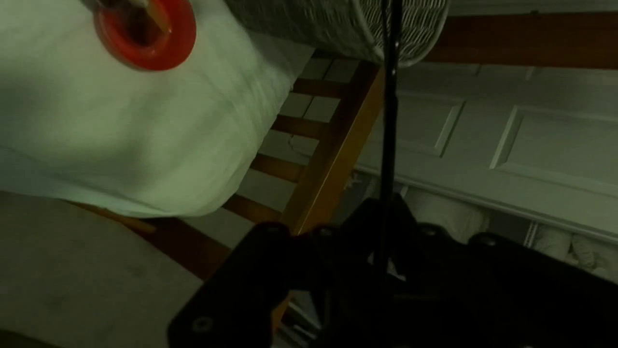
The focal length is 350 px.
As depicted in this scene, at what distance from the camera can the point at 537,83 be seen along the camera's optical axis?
4.371 ft

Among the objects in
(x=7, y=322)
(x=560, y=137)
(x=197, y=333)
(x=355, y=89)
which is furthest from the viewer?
(x=560, y=137)

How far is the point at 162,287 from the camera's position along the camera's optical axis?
4.927 feet

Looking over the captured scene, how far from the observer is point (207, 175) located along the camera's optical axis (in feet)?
2.038

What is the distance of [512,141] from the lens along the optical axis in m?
1.297

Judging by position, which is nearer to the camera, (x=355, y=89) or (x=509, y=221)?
(x=355, y=89)

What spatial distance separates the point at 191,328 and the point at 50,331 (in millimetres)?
1462

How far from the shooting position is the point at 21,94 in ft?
1.283

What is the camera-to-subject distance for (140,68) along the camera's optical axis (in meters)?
0.478

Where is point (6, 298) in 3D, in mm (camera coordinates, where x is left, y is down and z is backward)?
(907, 367, -1053)

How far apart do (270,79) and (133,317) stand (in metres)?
1.234

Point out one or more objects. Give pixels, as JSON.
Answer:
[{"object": "black hanger", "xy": [389, 120]}]

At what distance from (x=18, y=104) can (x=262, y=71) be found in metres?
0.365

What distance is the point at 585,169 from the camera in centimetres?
113.8

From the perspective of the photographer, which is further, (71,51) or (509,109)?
(509,109)

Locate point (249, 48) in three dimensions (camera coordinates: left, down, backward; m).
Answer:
(0.106, -0.218, -0.608)

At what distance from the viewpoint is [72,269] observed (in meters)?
1.185

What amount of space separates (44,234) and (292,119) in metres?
0.910
